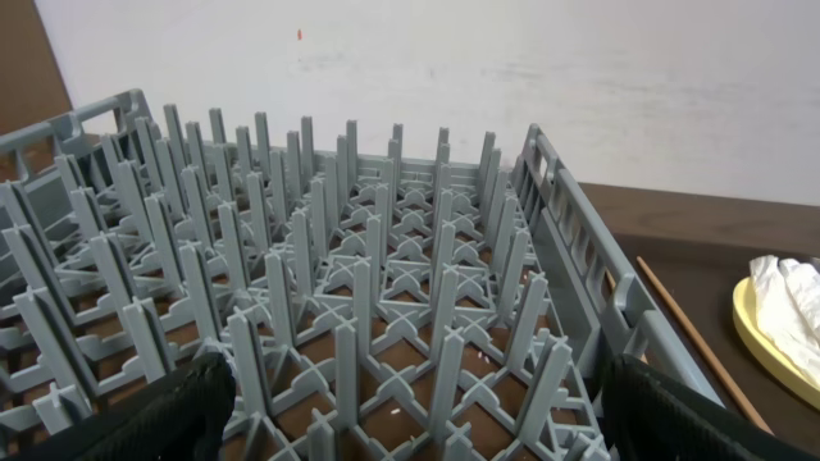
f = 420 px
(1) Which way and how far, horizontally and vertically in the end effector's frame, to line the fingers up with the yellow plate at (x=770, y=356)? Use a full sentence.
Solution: The in-plane displacement from the gripper axis to the yellow plate at (x=770, y=356) amounts to 11 inches right and 6 inches down.
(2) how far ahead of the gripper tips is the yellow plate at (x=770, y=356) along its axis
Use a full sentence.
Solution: The approach depth from the fingertips to the yellow plate at (x=770, y=356) is about 7 inches.
